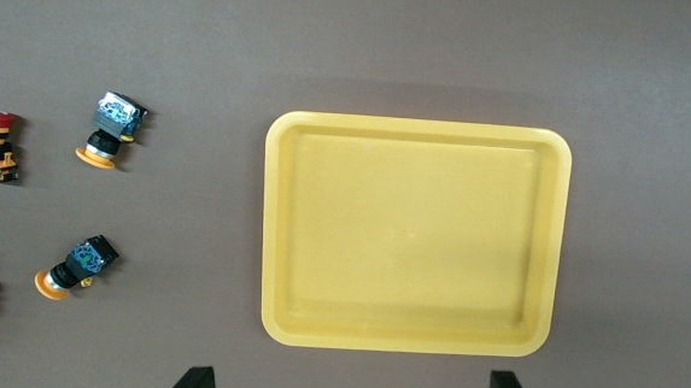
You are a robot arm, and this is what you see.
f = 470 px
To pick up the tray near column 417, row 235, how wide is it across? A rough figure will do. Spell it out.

Thirty-three centimetres.

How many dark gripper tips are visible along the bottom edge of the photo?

Two gripper tips

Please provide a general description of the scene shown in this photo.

An empty yellow tray with rounded corners rests on a plain grey-brown surface. To its left lie small, dark objects with blue and orange parts, and another with red and orange parts is cut off by the left edge. Dark gripper tips are visible at the bottom of the view.

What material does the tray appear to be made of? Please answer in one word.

Plastic

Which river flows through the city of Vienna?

The Danube flows through Vienna.

